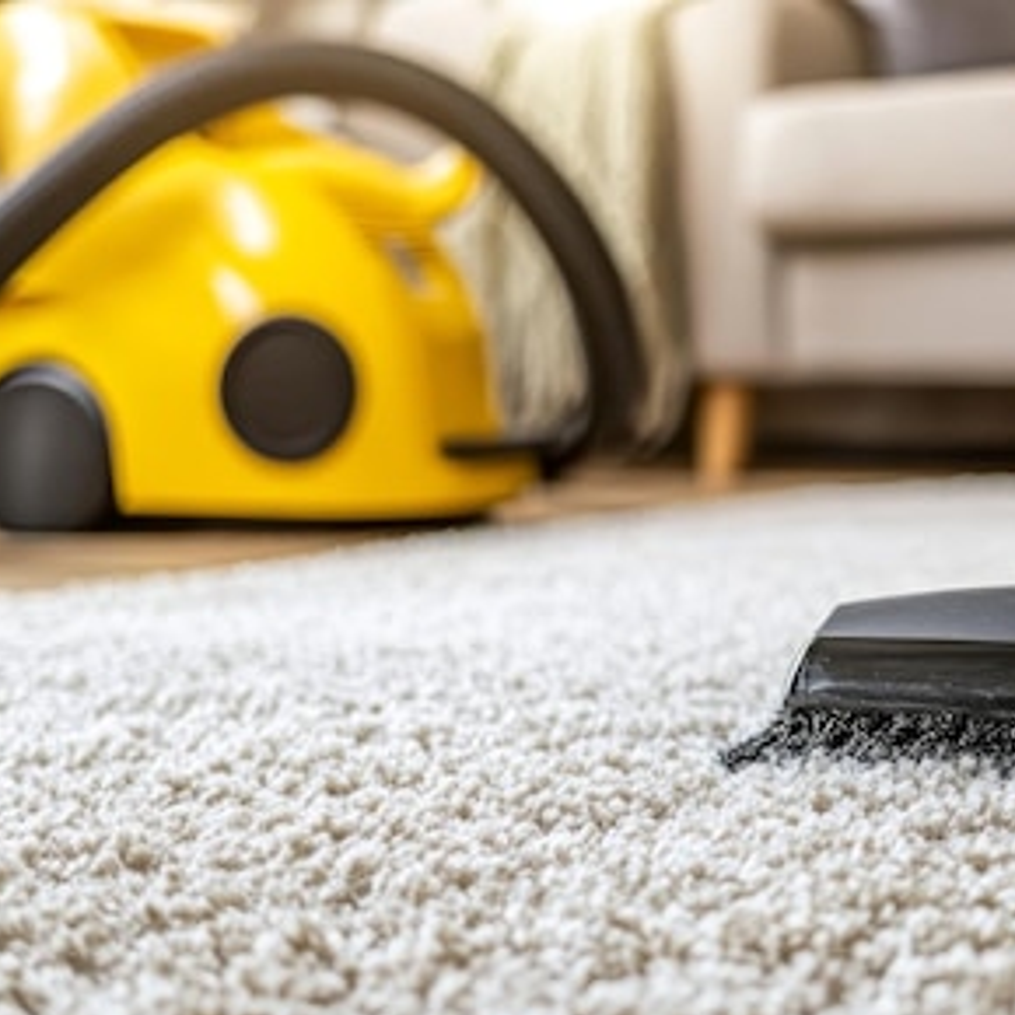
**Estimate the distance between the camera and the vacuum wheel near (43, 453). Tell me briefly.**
Maybe 2.01 metres.

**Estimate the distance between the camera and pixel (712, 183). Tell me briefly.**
Maybe 2.87 metres.

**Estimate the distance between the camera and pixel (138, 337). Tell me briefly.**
Maybe 1.99 metres.

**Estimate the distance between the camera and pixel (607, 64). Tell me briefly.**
Maybe 2.89 metres.

